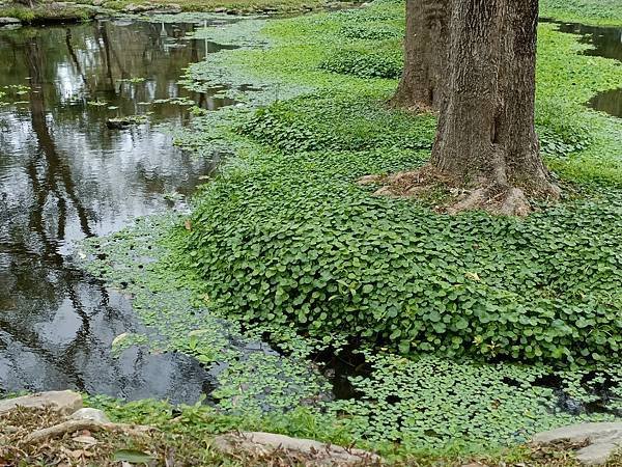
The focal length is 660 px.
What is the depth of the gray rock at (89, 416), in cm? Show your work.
Edges: (69, 416), (109, 421)
Physical size: about 22.3 cm
Apparent size = sqrt((109 - 69)^2 + (421 - 416)^2) = 40 px
Distance from the camera = focal length * physical size / apparent size = 660 * 22.3 / 40 = 367.9 cm
